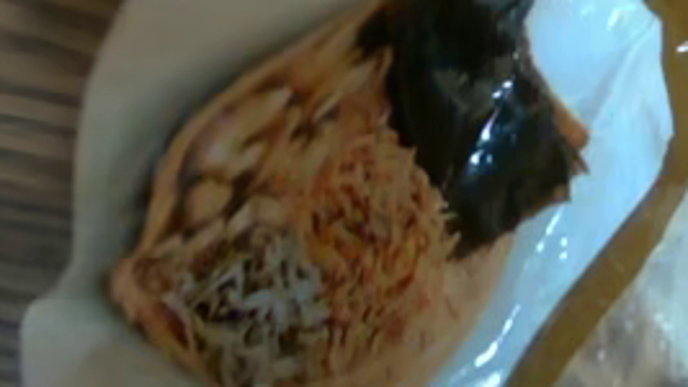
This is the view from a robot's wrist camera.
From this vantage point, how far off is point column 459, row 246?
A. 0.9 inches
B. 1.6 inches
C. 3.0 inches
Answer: C
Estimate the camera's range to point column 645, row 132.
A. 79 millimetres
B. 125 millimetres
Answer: A
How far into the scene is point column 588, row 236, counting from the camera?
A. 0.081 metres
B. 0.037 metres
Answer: A
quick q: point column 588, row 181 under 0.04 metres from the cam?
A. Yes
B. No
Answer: B
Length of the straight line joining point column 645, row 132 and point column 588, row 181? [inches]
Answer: 0.3 inches
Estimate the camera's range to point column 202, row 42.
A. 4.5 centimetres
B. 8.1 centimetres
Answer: B
